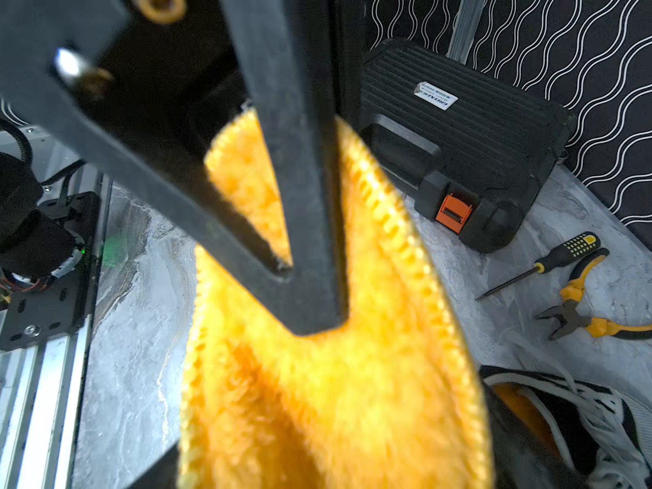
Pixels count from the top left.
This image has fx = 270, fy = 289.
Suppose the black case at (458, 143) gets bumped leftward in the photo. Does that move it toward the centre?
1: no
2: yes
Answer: 2
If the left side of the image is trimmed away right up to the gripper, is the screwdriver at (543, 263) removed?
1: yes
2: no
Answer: 2
